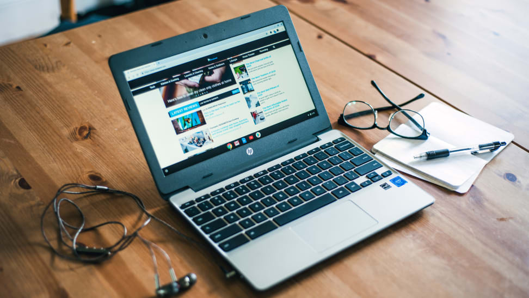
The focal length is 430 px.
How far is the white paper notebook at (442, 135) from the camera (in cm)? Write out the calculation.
Opposite edges: (372, 151), (513, 136)
Physical span parallel to the image plane: about 31.6 cm
Apparent span = sqrt((513 - 372)^2 + (151 - 136)^2) = 142 px
Depth = focal length * physical span / apparent span = 430 * 31.6 / 142 = 95.7 cm
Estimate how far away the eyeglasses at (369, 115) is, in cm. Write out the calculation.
Opposite edges: (339, 117), (429, 134)
Physical span parallel to the image plane: about 22.0 cm
Apparent span = sqrt((429 - 339)^2 + (134 - 117)^2) = 92 px
Depth = focal length * physical span / apparent span = 430 * 22.0 / 92 = 102.8 cm
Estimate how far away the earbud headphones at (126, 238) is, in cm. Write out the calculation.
Opposite edges: (42, 211), (197, 277)
Physical span parallel to the image plane: about 28.8 cm
Apparent span = sqrt((197 - 42)^2 + (277 - 211)^2) = 168 px
Depth = focal length * physical span / apparent span = 430 * 28.8 / 168 = 73.7 cm
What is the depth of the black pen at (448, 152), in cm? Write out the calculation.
Opposite edges: (414, 158), (505, 145)
Physical span parallel to the image plane: about 20.2 cm
Apparent span = sqrt((505 - 414)^2 + (158 - 145)^2) = 92 px
Depth = focal length * physical span / apparent span = 430 * 20.2 / 92 = 94.4 cm
